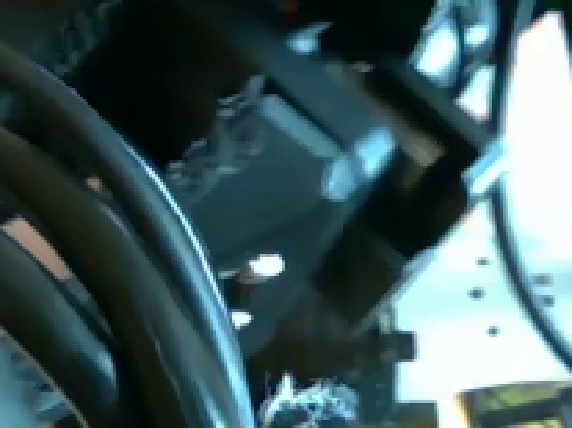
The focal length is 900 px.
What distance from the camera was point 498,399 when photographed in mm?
1706

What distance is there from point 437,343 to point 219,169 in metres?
0.283

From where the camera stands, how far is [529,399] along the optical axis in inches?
65.76

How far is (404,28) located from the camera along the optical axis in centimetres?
15.2

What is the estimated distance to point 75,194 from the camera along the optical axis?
0.078 m

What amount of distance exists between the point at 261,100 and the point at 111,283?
2.85 inches

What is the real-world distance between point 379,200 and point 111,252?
9.8 cm

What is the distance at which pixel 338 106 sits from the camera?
14.6 cm

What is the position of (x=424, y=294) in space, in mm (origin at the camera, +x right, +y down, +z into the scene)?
(61, 35, 406)

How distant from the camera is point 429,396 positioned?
1.364 ft

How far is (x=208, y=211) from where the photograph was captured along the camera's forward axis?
13.6 centimetres

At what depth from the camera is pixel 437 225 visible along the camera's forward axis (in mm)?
165

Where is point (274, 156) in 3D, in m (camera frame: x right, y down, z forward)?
(-0.002, -0.009, 0.138)

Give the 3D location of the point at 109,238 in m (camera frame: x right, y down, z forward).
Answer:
(-0.015, 0.002, 0.077)

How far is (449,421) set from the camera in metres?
1.540
